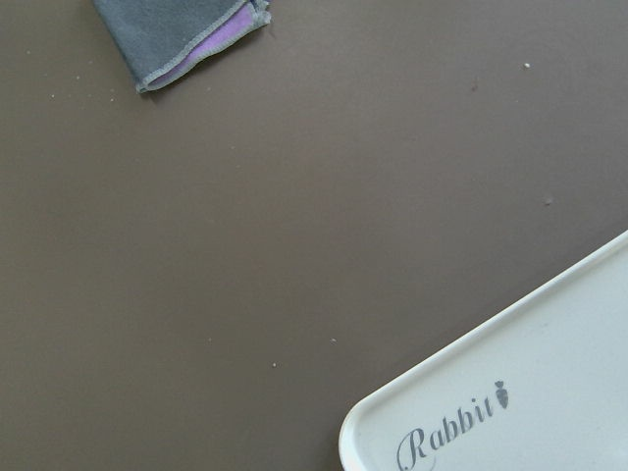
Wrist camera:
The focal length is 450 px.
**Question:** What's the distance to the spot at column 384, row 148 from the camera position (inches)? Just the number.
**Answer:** 13.0

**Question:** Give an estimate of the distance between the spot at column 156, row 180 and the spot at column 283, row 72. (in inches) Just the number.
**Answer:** 5.2

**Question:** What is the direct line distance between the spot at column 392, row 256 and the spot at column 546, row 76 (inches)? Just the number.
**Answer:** 6.5

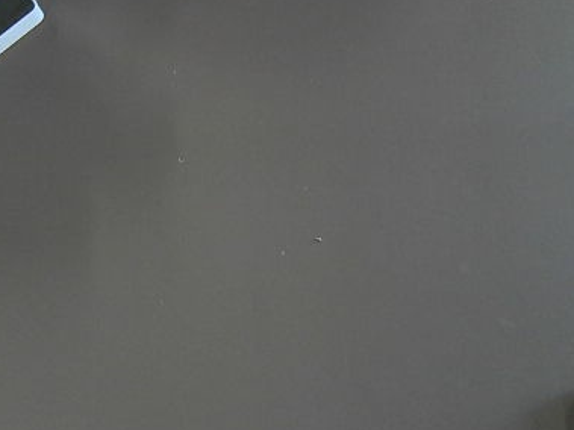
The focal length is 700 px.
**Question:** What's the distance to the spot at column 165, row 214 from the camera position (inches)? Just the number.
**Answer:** 15.5

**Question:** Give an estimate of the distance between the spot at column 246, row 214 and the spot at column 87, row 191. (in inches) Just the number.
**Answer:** 3.6

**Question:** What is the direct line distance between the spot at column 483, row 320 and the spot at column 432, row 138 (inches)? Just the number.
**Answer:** 4.2

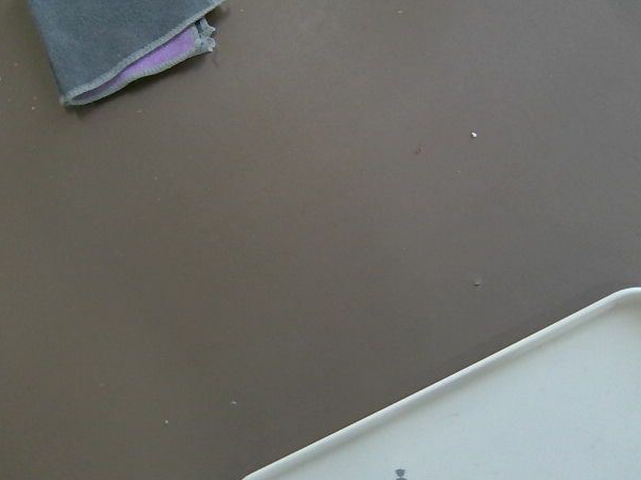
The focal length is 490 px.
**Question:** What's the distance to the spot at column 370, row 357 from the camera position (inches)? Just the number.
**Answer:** 12.4

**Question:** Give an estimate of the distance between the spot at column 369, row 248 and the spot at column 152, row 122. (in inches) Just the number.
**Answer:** 7.2

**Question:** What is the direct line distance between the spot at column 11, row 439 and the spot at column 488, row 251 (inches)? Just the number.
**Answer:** 13.5

